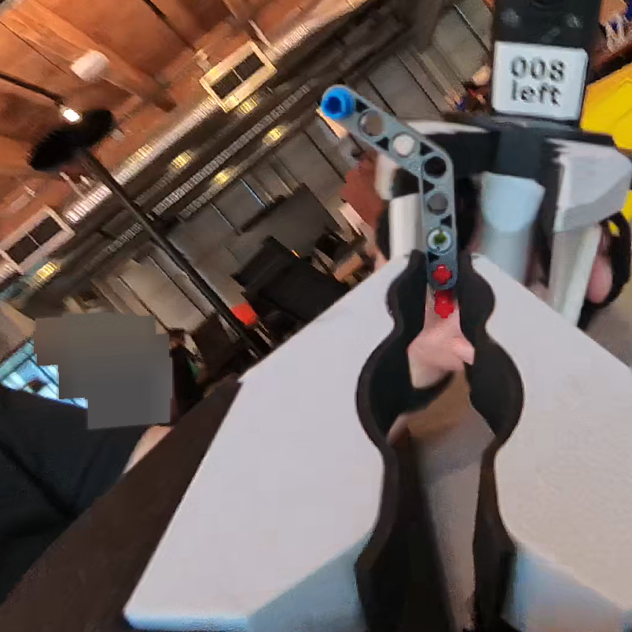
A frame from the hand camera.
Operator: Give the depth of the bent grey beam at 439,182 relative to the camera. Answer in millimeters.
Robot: It's roughly 142 millimeters from the lens.
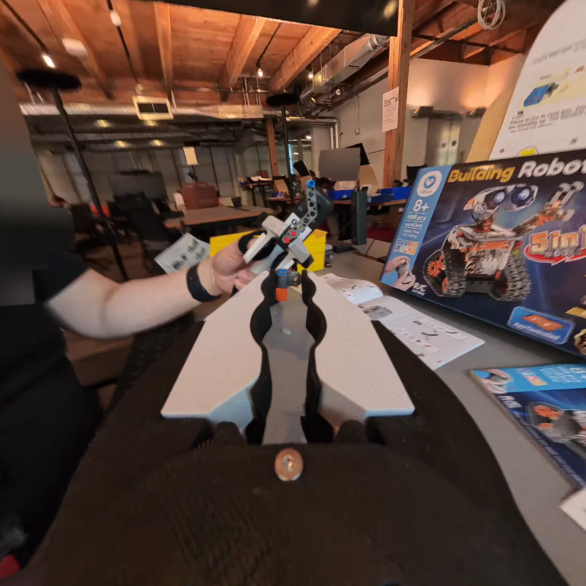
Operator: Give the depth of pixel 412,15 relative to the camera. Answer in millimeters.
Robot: It's roughly 2791 millimeters from the lens.
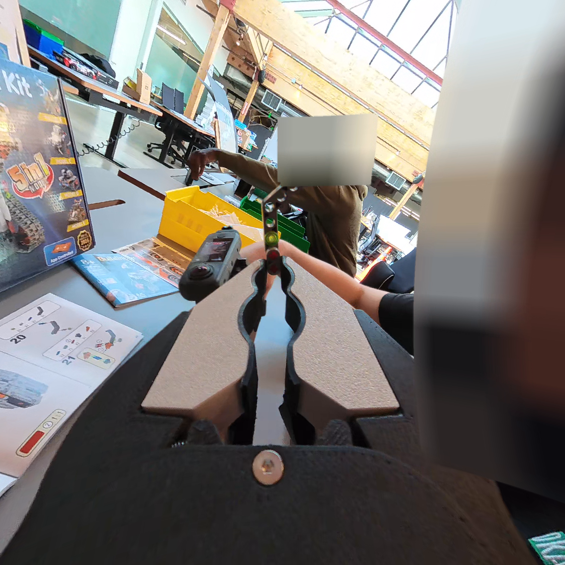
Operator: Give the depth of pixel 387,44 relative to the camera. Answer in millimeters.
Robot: It's roughly 4984 millimeters from the lens.
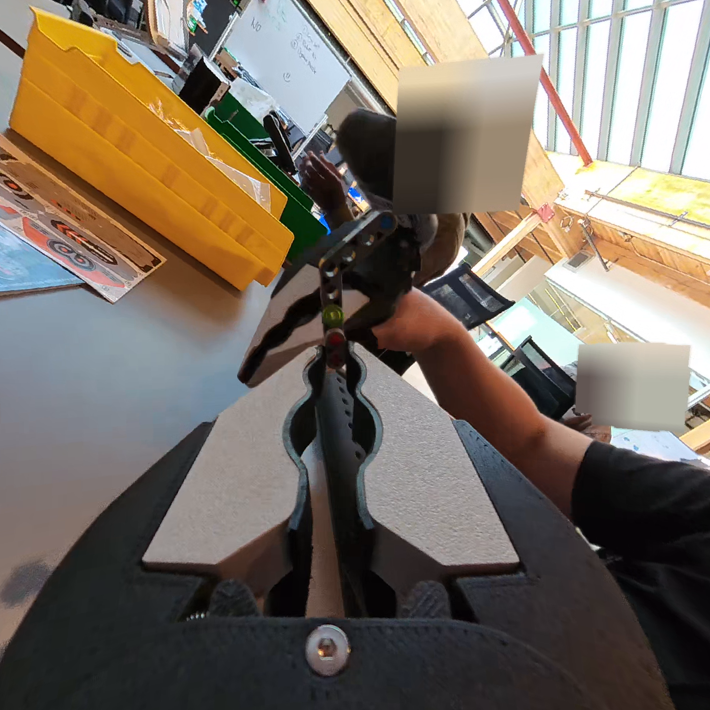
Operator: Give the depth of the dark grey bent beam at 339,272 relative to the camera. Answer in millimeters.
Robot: It's roughly 157 millimeters from the lens.
